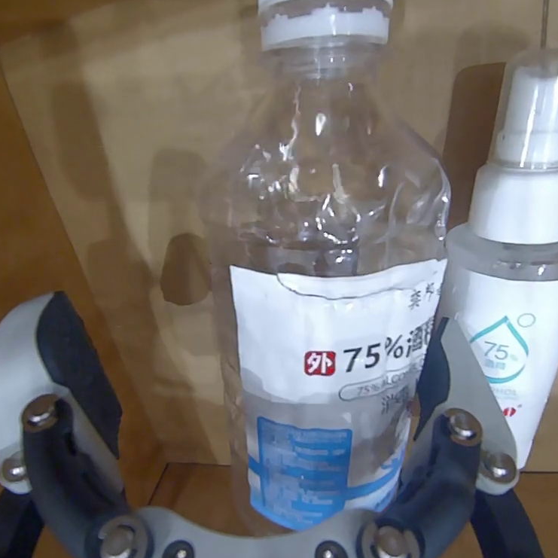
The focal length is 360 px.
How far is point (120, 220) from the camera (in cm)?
14.7
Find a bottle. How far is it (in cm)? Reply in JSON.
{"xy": [324, 205], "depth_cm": 7.7}
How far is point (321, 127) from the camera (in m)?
0.08
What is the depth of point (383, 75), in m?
0.11
